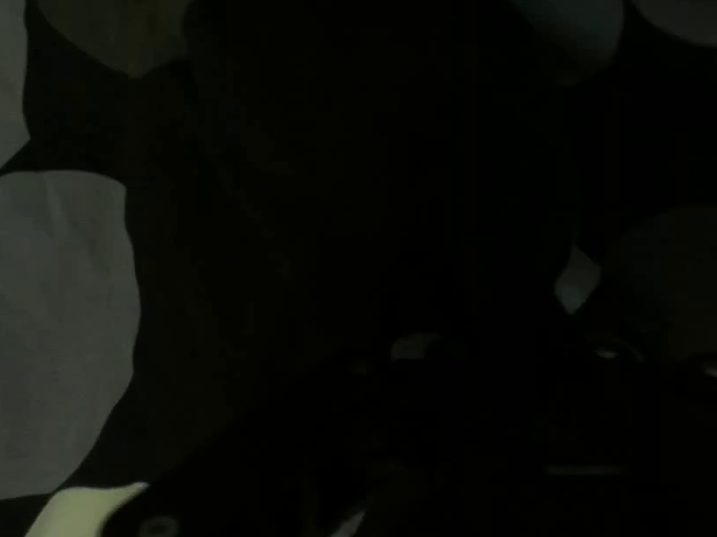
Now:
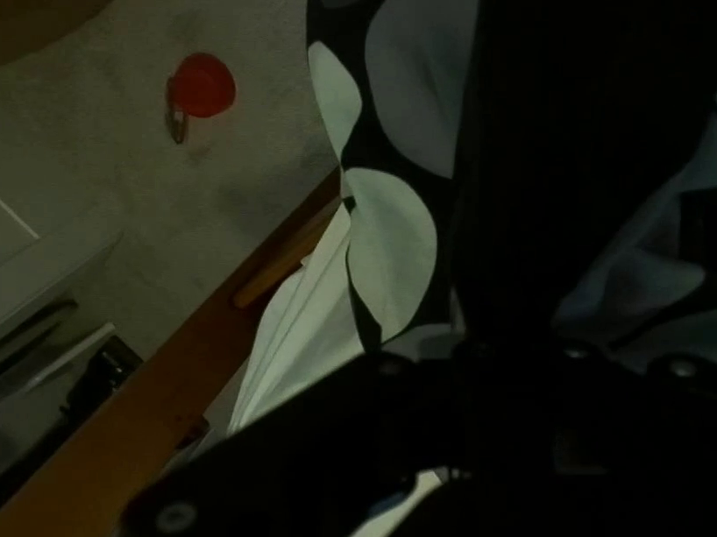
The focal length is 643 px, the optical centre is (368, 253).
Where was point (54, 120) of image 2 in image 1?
out of view
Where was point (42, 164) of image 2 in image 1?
out of view
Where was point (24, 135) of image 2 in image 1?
out of view
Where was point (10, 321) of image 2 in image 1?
out of view
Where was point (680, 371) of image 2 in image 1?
on the gripper
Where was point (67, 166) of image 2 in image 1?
out of view
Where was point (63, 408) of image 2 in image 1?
out of view
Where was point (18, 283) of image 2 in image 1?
out of view
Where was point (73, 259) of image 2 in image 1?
out of view
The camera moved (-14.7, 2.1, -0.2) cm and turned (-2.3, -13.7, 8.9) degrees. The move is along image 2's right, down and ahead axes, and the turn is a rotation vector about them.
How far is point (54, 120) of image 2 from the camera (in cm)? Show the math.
In image 1: out of view, so can't triangulate
Depth ≈ 145.8 cm
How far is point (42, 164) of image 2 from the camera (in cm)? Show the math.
In image 1: out of view, so can't triangulate
Depth ≈ 150.2 cm
